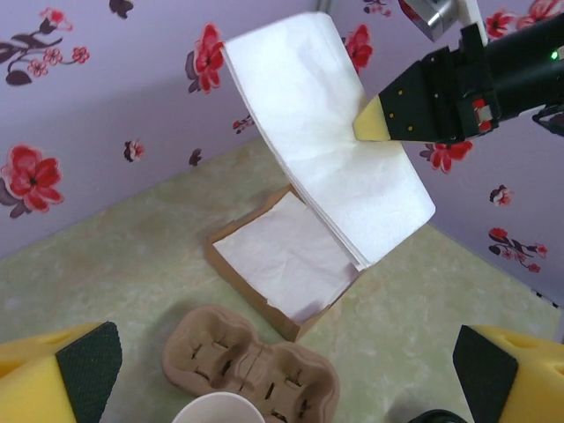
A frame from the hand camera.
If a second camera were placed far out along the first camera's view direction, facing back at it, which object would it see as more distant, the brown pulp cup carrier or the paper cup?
the paper cup
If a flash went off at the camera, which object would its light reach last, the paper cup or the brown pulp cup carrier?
the brown pulp cup carrier
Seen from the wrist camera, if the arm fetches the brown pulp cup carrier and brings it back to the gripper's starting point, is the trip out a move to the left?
yes
